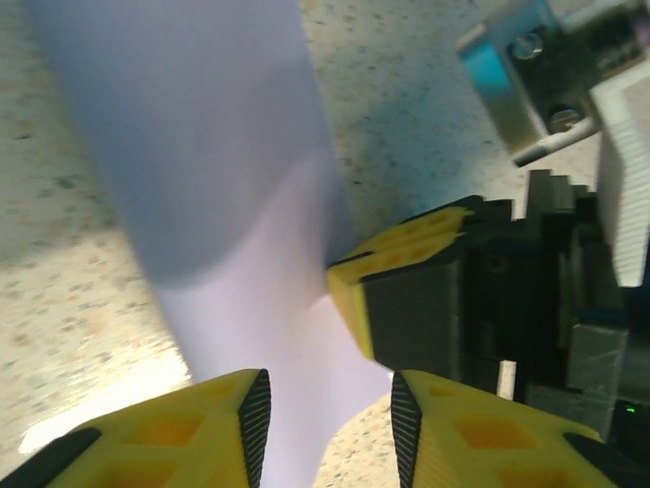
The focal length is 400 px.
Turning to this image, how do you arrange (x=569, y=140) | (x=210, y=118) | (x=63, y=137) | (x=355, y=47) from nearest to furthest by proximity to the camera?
1. (x=569, y=140)
2. (x=63, y=137)
3. (x=210, y=118)
4. (x=355, y=47)

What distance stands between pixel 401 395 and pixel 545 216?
81mm

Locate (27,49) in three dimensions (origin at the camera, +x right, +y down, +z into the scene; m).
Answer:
(-0.084, -0.055, 0.111)

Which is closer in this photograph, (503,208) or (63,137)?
(63,137)

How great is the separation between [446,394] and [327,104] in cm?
12.3

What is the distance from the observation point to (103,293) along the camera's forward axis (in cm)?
13.3

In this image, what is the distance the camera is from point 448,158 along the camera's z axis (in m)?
0.200

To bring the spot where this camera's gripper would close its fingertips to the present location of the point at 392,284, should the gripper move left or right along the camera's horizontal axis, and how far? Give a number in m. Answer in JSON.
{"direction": "right", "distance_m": 0.021}

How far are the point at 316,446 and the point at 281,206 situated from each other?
12.2cm

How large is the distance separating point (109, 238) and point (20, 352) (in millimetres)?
45

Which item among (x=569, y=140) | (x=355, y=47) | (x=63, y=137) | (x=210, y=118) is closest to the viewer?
(x=569, y=140)

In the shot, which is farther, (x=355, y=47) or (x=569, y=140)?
(x=355, y=47)

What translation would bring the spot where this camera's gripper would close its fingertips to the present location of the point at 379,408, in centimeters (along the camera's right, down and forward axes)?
(2.8, 5.5, 12.0)

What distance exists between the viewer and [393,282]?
0.132 metres

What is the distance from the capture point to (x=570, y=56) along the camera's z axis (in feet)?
0.290

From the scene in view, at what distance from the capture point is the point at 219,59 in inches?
5.37

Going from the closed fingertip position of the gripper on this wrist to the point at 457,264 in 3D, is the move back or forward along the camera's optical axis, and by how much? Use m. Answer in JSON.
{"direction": "forward", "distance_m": 0.026}

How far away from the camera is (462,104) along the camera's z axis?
0.198 m

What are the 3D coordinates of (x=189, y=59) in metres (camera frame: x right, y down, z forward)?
(-0.046, -0.062, 0.132)

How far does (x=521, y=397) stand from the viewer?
11.5 centimetres

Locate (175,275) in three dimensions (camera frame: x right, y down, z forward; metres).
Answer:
(-0.055, 0.012, 0.144)

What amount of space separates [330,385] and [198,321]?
0.076 metres

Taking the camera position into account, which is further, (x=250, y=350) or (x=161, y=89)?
(x=250, y=350)

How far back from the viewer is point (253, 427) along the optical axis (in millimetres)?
83

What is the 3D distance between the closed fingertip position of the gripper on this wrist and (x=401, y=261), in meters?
0.060

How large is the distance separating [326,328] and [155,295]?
0.077m

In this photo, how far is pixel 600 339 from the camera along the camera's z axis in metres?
0.086
